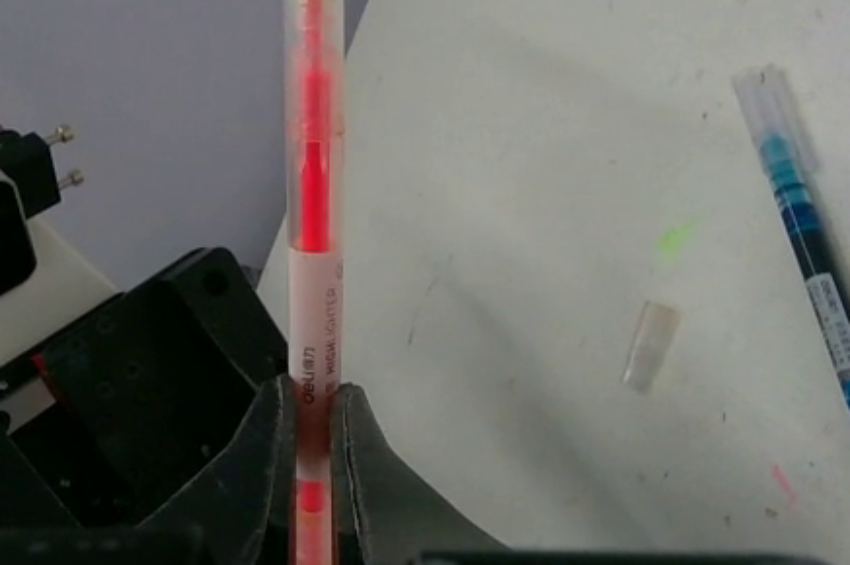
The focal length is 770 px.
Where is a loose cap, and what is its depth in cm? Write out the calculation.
Pixel: (644, 347)
Edges: (634, 390), (664, 306)
Apparent span = sqrt((664 - 634)^2 + (390 - 306)^2) = 89 px
Real span: about 3.4 cm
Distance from the camera = focal length * real span / apparent span = 770 * 3.4 / 89 = 29.4 cm
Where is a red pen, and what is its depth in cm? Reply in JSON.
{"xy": [310, 168], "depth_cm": 12.2}
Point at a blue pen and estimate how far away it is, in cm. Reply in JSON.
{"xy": [823, 289], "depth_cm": 22.7}
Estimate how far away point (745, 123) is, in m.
0.270
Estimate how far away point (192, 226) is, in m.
0.708
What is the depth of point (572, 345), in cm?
32.8
